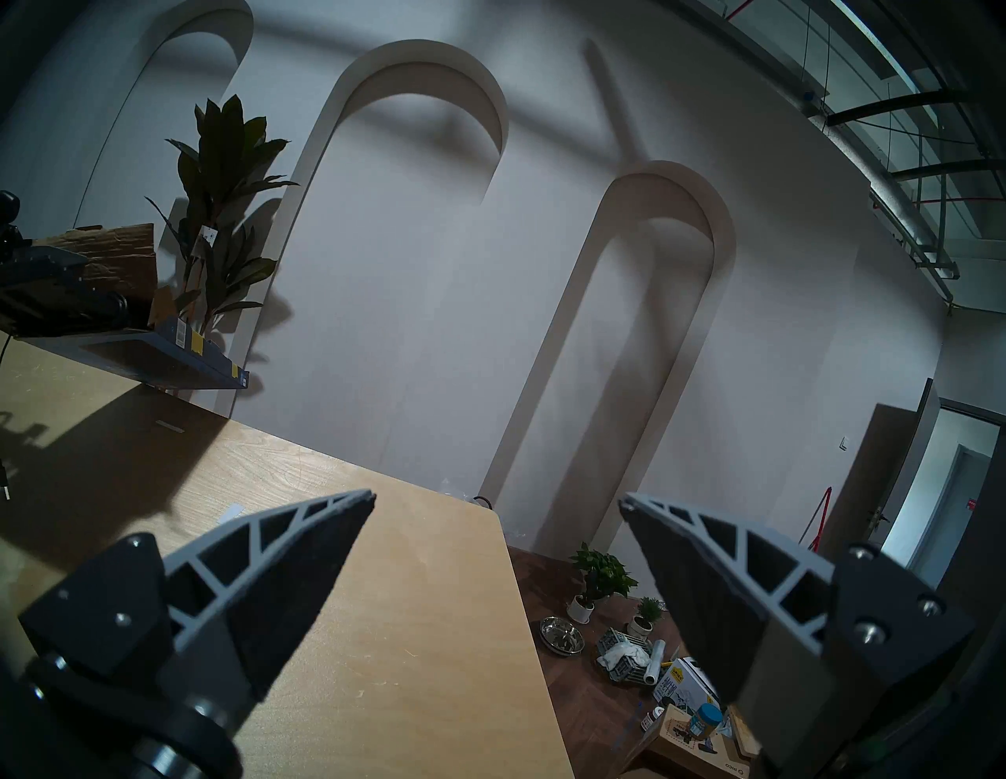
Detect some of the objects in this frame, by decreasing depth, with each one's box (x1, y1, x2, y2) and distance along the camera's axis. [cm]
- green potted plant: [567, 542, 638, 624], 178.2 cm
- green potted plant: [626, 596, 662, 639], 175.9 cm
- round metal bowl: [539, 616, 585, 657], 168.7 cm
- wire basket: [597, 628, 653, 686], 153.5 cm
- white paper roll: [644, 640, 665, 685], 149.4 cm
- tall dark green plant: [201, 225, 277, 333], 146.5 cm
- cardboard box: [653, 657, 719, 715], 132.4 cm
- green potted plant: [147, 95, 295, 335], 125.6 cm
- blue plastic jar: [687, 703, 723, 741], 100.4 cm

